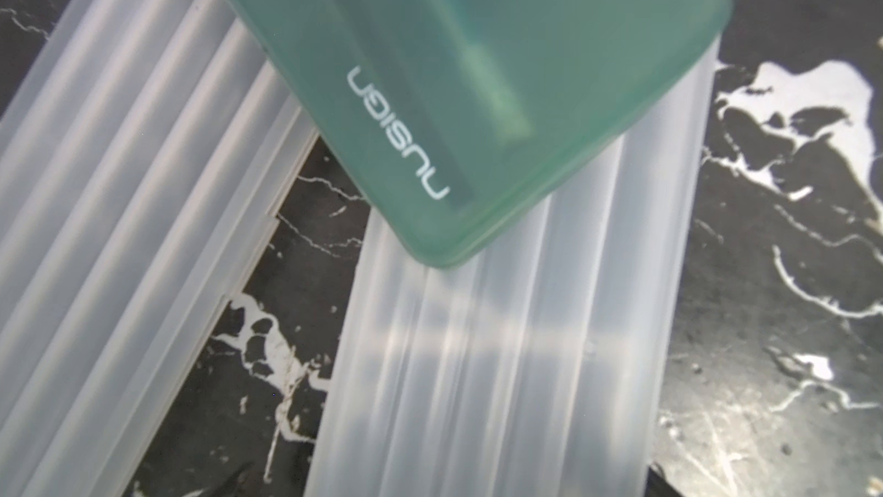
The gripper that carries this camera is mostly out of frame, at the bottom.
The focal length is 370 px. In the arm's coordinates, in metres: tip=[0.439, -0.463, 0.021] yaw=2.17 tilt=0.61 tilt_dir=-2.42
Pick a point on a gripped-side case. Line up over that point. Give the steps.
Gripped-side case: at (489, 408)
Where the gripper would land: (447, 480)
Gap right in the image ≈ 0.011 m
Gap up in the image ≈ 0.018 m
Image right, in the arm's axes = (cos(yaw), sin(yaw)) = (cos(2.17), sin(2.17)) = (-0.564, 0.826)
Image up, in the arm's axes = (-sin(yaw), cos(yaw)) = (-0.826, -0.564)
Move = gap right · image right + gap up · image up = 0.011 · (-0.564, 0.826) + 0.018 · (-0.826, -0.564) = (-0.021, -0.001) m
New position = tip + move = (0.439, -0.463) + (-0.021, -0.001) = (0.418, -0.464) m
Distance to move = √((-0.021)² + (-0.001)²) = 0.021 m
Already lined up (within 0.02 m)? 0.021 ≥ 0.02, so no
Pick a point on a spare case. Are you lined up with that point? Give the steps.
Spare case: at (72, 236)
Where the gripper would land: (447, 480)
Gap right in the image ≈ -0.103 m
Gap up in the image ≈ 0.061 m
Image right, in the arm's axes = (cos(yaw), sin(yaw)) = (cos(2.17), sin(2.17)) = (-0.564, 0.826)
Image up, in the arm's axes = (-sin(yaw), cos(yaw)) = (-0.826, -0.564)
Move = gap right · image right + gap up · image up = -0.103 · (-0.564, 0.826) + 0.061 · (-0.826, -0.564) = (0.008, -0.119) m
New position = tip + move = (0.439, -0.463) + (0.008, -0.119) = (0.447, -0.582) m
Distance to move = √(0.008² + (-0.119)²) = 0.119 m
Lined up (within 0.02 m)? 0.119 ≥ 0.02, so no
